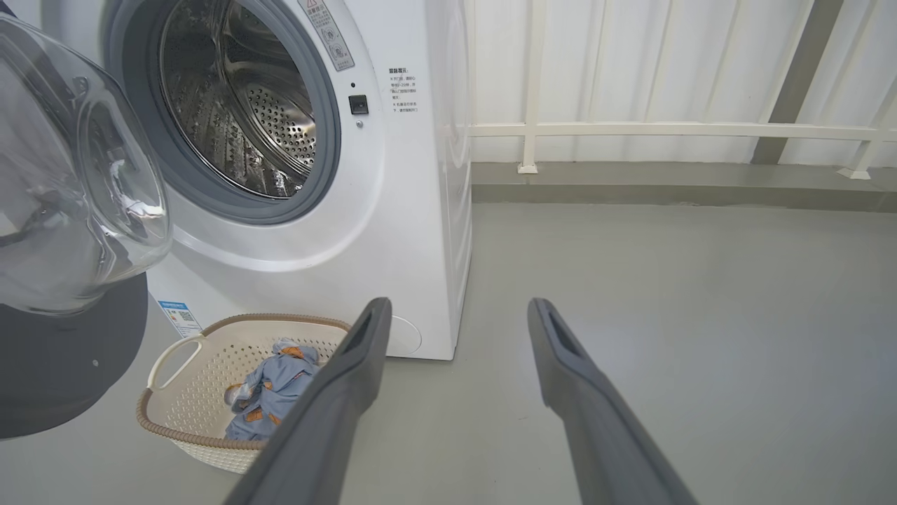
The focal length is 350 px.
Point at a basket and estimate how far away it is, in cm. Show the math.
Location: (185, 412)
Endpoints: (178, 446), (276, 314)
Size in the image = √((276 − 178)² + (446 − 314)²) = 164 px
True size ≈ 22.5 cm
Distance from the camera = focal length × true size ÷ size in the image = 350 × 22.5 ÷ 164 = 48.0 cm
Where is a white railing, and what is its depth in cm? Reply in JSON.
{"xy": [755, 128], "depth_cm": 105.7}
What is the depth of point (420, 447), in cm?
51.2
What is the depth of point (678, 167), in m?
1.202
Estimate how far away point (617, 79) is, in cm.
107.9
